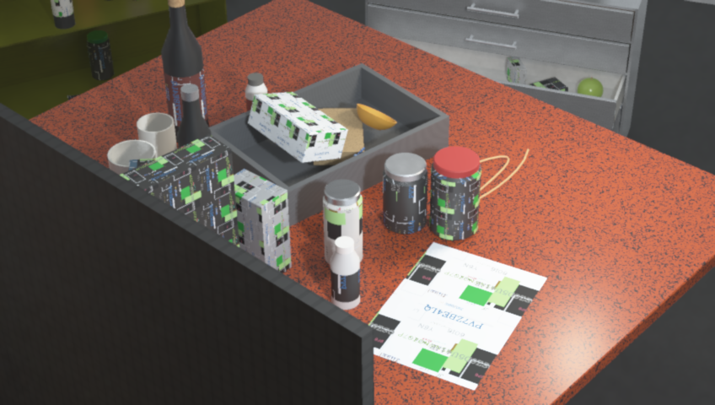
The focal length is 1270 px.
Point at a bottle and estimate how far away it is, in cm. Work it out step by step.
Location: (182, 63)
Opposite edges: (164, 72), (203, 67)
Size in the image = √((203 - 164)² + (72 - 67)²) = 39 px
True size ≈ 7.4 cm
Depth = focal length · true size / size in the image = 1270 · 7.4 / 39 = 241.0 cm
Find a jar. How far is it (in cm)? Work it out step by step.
Location: (342, 215)
Opposite edges: (324, 221), (362, 221)
Size in the image = 362 - 324 = 38 px
True size ≈ 6.3 cm
Depth = focal length · true size / size in the image = 1270 · 6.3 / 38 = 210.6 cm
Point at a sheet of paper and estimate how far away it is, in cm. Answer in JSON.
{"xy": [453, 314], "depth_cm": 205.7}
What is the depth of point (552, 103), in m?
3.462
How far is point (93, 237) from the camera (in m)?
1.726
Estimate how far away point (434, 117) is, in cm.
241.6
